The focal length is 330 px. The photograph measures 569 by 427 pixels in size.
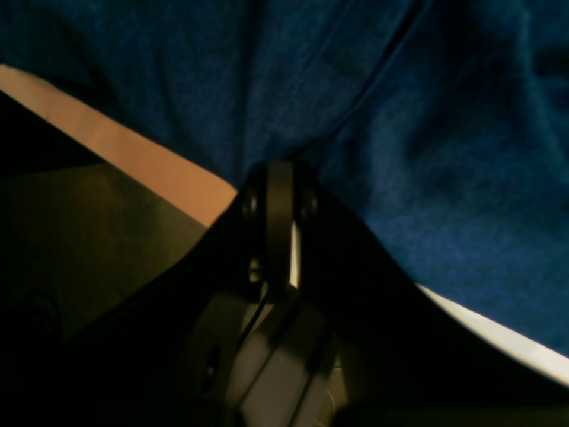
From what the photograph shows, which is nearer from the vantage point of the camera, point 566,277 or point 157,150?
point 566,277

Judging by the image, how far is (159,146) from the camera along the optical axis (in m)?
0.157

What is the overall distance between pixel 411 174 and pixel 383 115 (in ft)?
0.076

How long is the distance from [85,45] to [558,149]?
0.614ft

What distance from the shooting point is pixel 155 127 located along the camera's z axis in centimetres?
14.9

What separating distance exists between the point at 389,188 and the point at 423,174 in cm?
1.2

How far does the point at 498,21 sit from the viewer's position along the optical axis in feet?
0.309

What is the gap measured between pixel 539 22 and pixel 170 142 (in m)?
0.141

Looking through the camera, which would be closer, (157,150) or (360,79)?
(360,79)

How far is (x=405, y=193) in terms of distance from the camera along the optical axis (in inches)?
4.62

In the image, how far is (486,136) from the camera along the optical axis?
10.5cm

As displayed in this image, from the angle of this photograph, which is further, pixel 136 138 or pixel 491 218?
pixel 136 138

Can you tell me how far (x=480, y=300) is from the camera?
0.123 meters

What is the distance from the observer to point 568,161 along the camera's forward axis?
0.101 meters

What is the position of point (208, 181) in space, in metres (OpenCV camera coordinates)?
(-0.036, -0.015, 0.153)

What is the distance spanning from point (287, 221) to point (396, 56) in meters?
0.068

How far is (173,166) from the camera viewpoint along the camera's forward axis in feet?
0.518

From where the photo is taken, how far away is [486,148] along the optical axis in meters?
0.106

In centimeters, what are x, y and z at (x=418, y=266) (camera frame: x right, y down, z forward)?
(5.2, 2.0, 12.5)

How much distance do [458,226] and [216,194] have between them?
103 millimetres

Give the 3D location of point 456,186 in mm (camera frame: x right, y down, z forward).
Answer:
(59, -9, 112)
